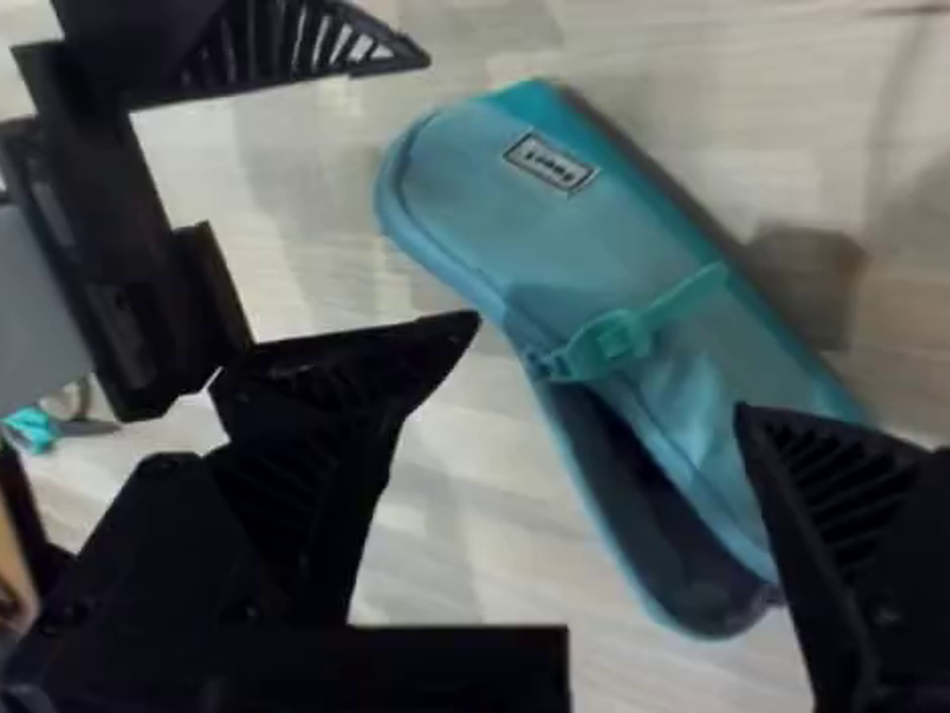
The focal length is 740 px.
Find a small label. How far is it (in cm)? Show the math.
Pixel: (531, 154)
Endpoints: (515, 144), (586, 186)
Apparent size = √((586 − 515)² + (186 − 144)²) = 82 px
Physical size ≈ 3.3 cm
Distance = focal length × physical size ÷ apparent size = 740 × 3.3 ÷ 82 = 29.8 cm
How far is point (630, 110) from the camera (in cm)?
30.1
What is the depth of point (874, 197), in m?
0.26
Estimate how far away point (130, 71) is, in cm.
21.9
